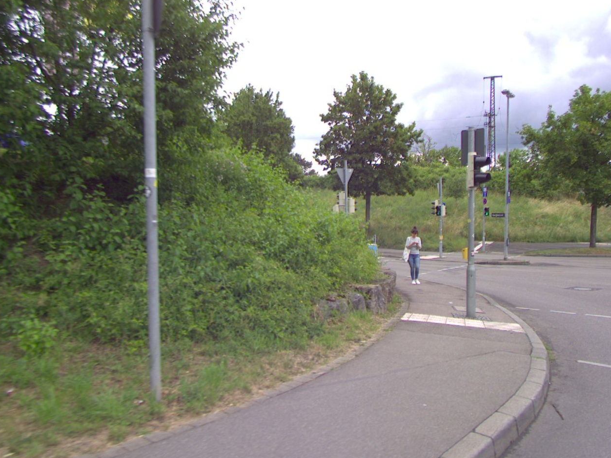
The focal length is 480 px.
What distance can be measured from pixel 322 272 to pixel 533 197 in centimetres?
5023

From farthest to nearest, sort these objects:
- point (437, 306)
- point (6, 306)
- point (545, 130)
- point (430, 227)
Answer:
point (430, 227)
point (545, 130)
point (437, 306)
point (6, 306)

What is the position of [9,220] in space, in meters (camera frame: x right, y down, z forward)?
(-3.37, -0.10, 5.42)

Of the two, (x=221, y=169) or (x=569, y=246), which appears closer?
(x=221, y=169)

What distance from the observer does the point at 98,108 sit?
661cm

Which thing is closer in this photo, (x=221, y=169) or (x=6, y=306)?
(x=6, y=306)

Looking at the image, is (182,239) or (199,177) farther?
(199,177)

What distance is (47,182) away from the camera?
6.45 metres

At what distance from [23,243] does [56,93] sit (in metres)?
1.62

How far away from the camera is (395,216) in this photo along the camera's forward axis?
146 ft

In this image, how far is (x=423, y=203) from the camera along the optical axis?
4781cm

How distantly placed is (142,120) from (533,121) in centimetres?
3149

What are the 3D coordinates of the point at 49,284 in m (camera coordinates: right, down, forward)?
(-2.70, 0.56, 5.03)

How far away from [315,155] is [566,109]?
1737 centimetres

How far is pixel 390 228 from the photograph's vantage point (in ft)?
128

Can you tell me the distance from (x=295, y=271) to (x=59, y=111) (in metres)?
3.55

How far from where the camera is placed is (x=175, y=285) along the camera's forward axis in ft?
17.2

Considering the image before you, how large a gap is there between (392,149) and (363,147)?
2233 mm

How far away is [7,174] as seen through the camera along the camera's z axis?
209 inches

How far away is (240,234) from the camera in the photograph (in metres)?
6.81

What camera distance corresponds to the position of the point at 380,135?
3404 centimetres

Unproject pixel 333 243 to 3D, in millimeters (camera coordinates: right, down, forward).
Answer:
(464, 243, 8259)

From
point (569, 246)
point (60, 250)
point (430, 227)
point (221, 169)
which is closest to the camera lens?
point (60, 250)
